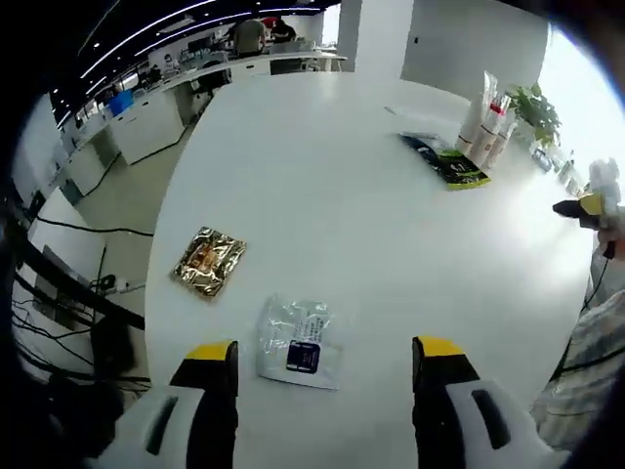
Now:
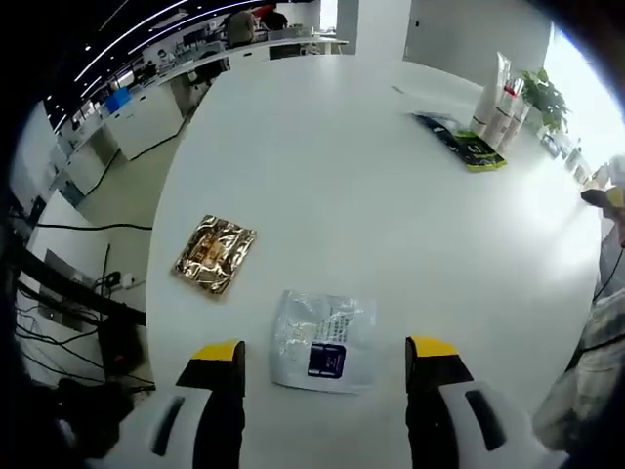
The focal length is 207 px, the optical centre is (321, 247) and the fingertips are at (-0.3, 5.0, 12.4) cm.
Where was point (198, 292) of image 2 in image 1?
[194, 294]
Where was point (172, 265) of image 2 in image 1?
[171, 269]
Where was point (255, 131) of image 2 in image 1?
[251, 148]
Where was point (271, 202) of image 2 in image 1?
[262, 217]
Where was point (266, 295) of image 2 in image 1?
[254, 298]
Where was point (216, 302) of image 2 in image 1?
[209, 303]
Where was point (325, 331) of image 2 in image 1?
[302, 331]
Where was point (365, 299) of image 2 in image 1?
[344, 306]
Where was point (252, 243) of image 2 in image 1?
[242, 253]
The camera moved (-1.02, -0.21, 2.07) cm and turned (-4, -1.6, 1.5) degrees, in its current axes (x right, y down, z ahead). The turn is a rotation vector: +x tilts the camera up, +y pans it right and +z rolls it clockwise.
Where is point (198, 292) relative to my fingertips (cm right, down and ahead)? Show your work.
Same point in image 1: (194, 294)
Lens distortion: too large to triangulate
Depth by eye ≈ 13.7 cm
Right of the camera ≈ -9.5 cm
Down from the camera ≈ 3.5 cm
From the fingertips = (right, down, depth) - fingertips = (-9.5, 3.5, 13.7) - (-0.3, 5.0, 12.4) = (-9.2, -1.5, 1.3) cm
Between the fingers? no
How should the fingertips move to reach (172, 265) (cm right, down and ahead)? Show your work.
Same point in image 1: (171, 269)
Lens distortion: too large to triangulate
Depth by eye ≈ 14.8 cm
Right of the camera ≈ -13.3 cm
Down from the camera ≈ 1.5 cm
From the fingertips = (right, down, depth) - fingertips = (-13.3, 1.5, 14.8) - (-0.3, 5.0, 12.4) = (-13.0, -3.5, 2.4) cm
Between the fingers? no
